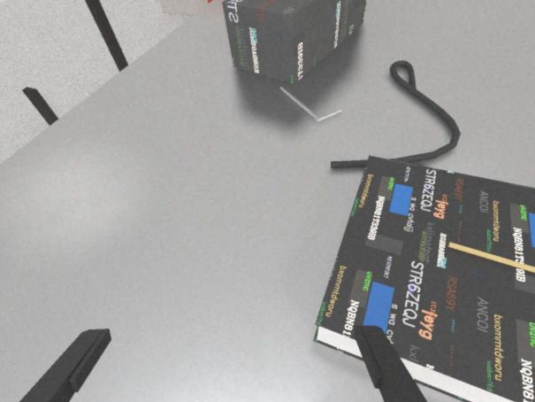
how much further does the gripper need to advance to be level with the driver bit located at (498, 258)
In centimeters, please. 7.5 cm
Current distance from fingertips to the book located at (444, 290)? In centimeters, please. 12.9 cm
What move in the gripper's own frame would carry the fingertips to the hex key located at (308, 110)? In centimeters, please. 5.9 cm right / 6.1 cm up / 26.7 cm forward
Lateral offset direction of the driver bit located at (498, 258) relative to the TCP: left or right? right
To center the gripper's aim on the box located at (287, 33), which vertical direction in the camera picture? up
